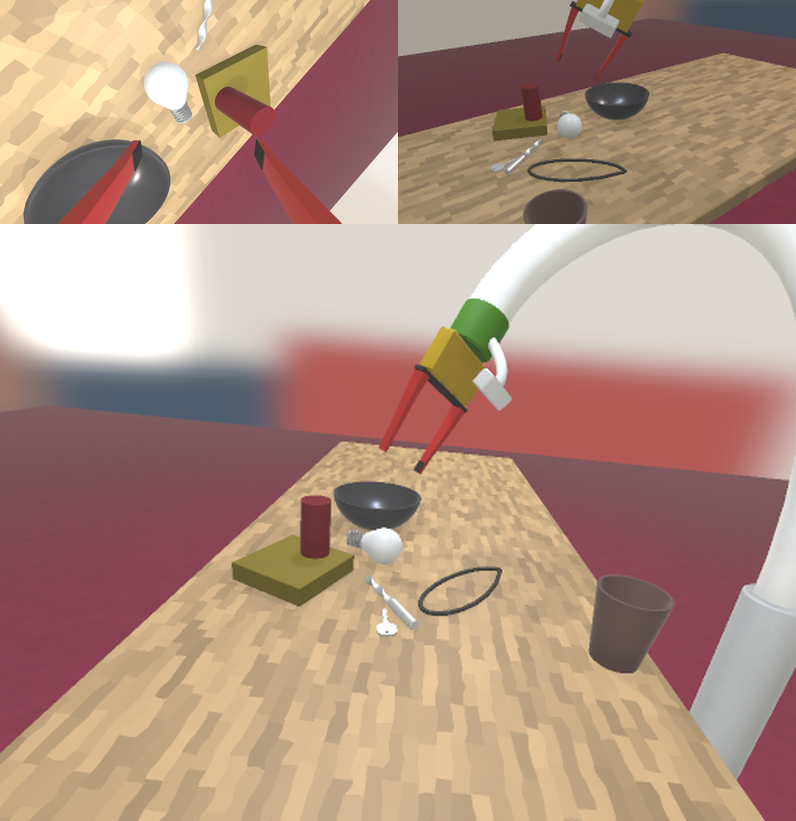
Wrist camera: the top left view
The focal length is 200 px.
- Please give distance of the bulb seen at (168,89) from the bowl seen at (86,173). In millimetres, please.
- ~167 mm
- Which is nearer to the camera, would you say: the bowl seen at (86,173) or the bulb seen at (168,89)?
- the bulb
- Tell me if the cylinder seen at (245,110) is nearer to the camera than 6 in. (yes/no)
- no
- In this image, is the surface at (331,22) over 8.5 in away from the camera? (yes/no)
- yes
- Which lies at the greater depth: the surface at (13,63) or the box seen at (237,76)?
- the box seen at (237,76)
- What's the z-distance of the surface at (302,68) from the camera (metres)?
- ~0.412 m
